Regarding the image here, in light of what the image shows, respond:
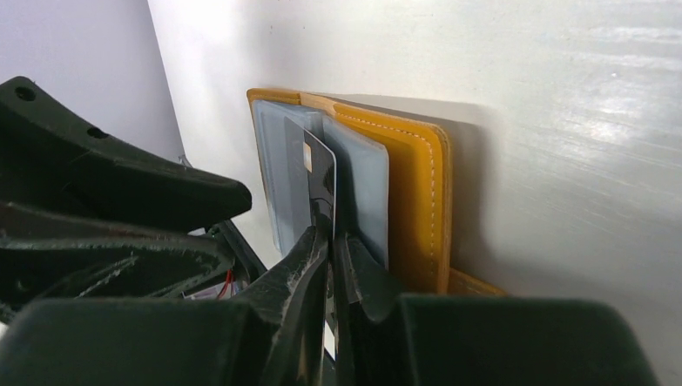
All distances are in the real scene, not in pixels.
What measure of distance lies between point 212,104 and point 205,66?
0.112ft

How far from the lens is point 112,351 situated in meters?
0.030

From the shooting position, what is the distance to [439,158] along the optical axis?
0.097 meters

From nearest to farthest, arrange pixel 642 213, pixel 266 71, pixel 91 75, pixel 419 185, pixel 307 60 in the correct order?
pixel 642 213
pixel 419 185
pixel 307 60
pixel 266 71
pixel 91 75

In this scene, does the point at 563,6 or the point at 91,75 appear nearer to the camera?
the point at 563,6

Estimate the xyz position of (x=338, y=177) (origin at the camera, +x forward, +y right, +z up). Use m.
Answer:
(0.139, -0.001, 0.006)

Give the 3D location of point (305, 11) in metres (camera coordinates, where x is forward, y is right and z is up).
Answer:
(0.151, -0.014, 0.073)

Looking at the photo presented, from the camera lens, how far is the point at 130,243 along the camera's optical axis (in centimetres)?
15.1

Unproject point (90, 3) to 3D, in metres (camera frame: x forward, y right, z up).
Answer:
(0.527, -0.359, 0.272)

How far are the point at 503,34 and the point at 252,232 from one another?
297 mm

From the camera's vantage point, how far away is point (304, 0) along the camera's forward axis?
0.149m

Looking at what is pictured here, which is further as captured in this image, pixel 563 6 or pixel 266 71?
pixel 266 71

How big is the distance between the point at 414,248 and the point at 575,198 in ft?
0.157

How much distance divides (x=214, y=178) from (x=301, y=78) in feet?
0.211

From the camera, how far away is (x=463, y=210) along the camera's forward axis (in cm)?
10.4

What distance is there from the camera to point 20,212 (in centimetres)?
14.0

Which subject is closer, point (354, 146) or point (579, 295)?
point (579, 295)

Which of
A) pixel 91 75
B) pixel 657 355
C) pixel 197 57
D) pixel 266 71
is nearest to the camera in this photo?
pixel 657 355

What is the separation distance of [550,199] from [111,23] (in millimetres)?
656

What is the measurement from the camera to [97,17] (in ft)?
1.760

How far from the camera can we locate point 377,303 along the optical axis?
7.5 centimetres

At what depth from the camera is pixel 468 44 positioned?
3.49 inches

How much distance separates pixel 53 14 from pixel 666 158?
682mm
